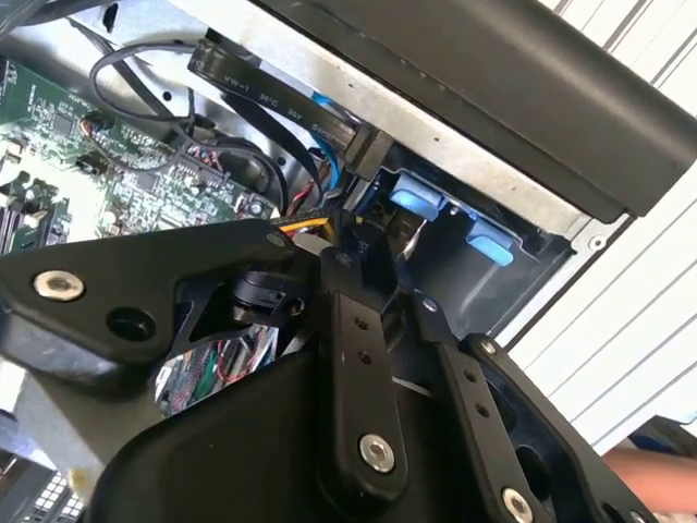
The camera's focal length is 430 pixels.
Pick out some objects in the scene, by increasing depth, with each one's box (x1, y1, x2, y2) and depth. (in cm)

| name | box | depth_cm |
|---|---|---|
| black ribbon cable | [188, 39, 356, 151] | 10.0 |
| blue cable | [311, 93, 340, 190] | 11.8 |
| open metal computer case | [0, 0, 697, 452] | 12.7 |
| blue plastic latch | [390, 174, 447, 221] | 13.9 |
| blue plastic latch | [466, 219, 514, 267] | 14.2 |
| black cable | [223, 94, 323, 200] | 15.2 |
| black cable | [70, 20, 173, 117] | 24.7 |
| black cable | [89, 42, 290, 215] | 26.3 |
| black cable | [81, 120, 189, 173] | 27.2 |
| green circuit board | [0, 59, 277, 252] | 28.2 |

